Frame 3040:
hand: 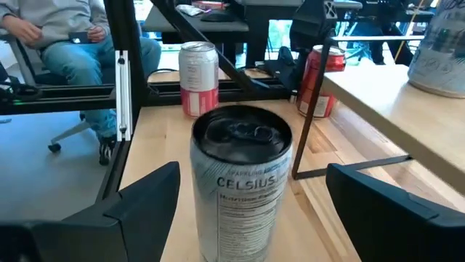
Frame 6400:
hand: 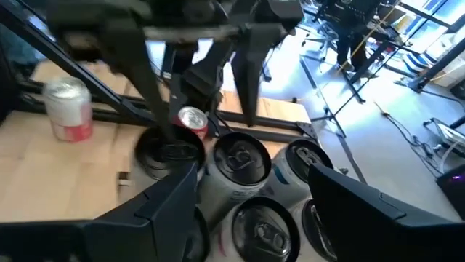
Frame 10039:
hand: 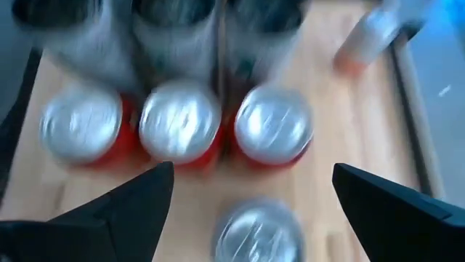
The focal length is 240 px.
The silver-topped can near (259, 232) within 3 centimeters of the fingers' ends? no
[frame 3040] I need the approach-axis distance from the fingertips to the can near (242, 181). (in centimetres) 0.7 centimeters
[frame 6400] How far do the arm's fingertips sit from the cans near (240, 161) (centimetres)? 8.7 centimeters
